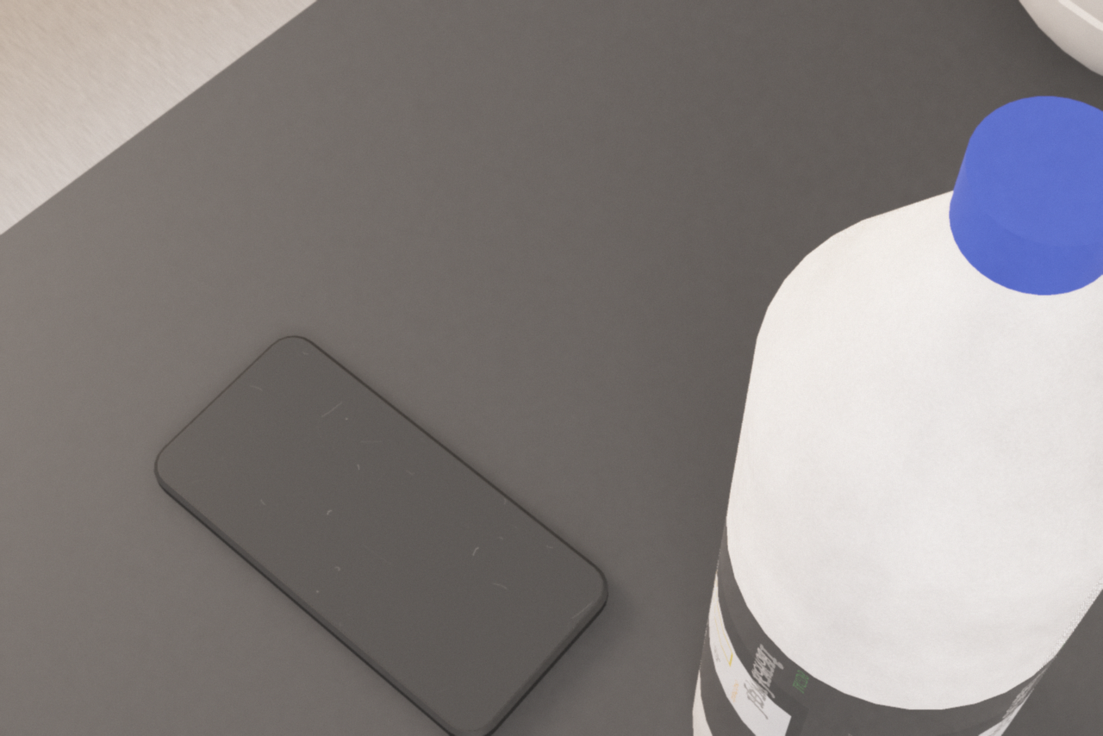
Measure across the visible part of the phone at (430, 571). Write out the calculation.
Real size ≈ 14.9 cm
Edge pixels: (220, 392), (547, 671)
Size in pixels = √((547 − 220)² + (671 − 392)²) = 430 px
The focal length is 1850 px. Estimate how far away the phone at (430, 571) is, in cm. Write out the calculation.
Depth = focal length × real size ÷ size in pixels = 1850 × 14.9 ÷ 430 = 64.1 cm
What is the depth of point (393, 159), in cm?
68.5
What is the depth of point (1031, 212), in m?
0.304
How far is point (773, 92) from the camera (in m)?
0.696
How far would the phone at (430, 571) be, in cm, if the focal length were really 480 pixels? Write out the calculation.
Depth = focal length × real size ÷ size in pixels = 480 × 14.9 ÷ 430 = 16.6 cm
